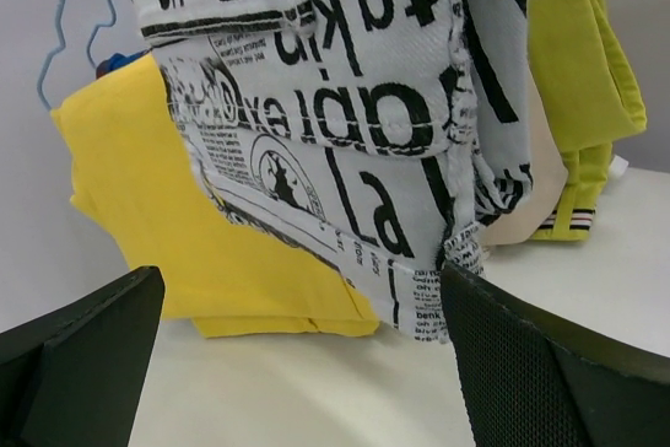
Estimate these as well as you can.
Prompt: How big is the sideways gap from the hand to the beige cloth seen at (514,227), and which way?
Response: 0.190 meters to the right

